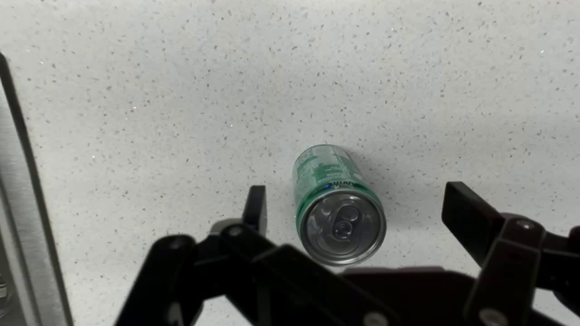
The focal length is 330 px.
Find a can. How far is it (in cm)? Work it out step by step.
Pixel: (341, 220)
Edge pixels: (296, 207), (380, 201)
Apparent span = √((380 - 296)² + (207 - 201)²) = 84 px
Physical span ≈ 5.3 cm
Depth = focal length · physical span / apparent span = 330 · 5.3 / 84 = 20.8 cm
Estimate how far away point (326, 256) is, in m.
0.214
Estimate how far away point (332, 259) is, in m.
0.215
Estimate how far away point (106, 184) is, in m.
0.292
